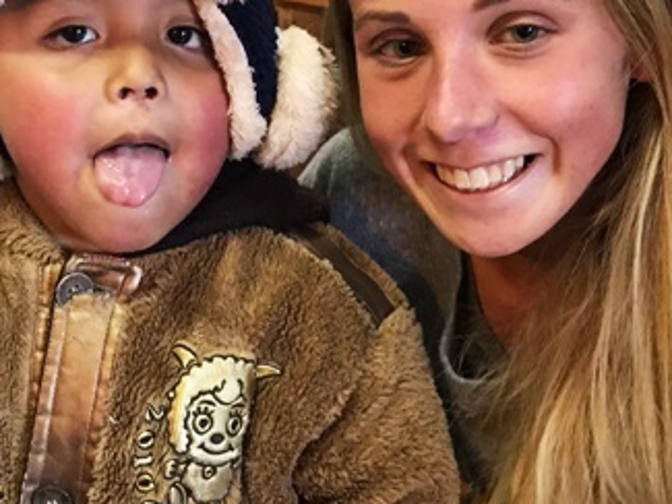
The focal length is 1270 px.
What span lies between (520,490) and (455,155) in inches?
10.8

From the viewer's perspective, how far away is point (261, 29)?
34.9 inches

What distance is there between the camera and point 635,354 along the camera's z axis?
3.20 feet

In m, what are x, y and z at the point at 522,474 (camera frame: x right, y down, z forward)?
(0.14, 0.17, 1.00)

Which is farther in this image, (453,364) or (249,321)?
(453,364)

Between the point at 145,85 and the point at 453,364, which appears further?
the point at 453,364

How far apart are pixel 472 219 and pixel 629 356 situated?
0.17 m

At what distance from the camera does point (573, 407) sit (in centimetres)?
99

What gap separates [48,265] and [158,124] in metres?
0.14

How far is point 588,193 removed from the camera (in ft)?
3.33

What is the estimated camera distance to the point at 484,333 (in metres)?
1.10

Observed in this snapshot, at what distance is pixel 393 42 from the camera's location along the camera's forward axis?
3.03 ft

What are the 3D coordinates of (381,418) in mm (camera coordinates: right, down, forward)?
(30, 113, 888)

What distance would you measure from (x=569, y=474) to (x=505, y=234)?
194 mm

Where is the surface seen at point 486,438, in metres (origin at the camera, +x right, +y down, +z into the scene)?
(0.12, 0.15, 1.06)

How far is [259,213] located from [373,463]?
192mm

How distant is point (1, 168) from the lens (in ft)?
2.96

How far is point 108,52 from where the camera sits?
841mm

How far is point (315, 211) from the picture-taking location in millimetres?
951

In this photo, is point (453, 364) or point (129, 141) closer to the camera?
point (129, 141)

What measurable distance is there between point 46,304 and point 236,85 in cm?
21
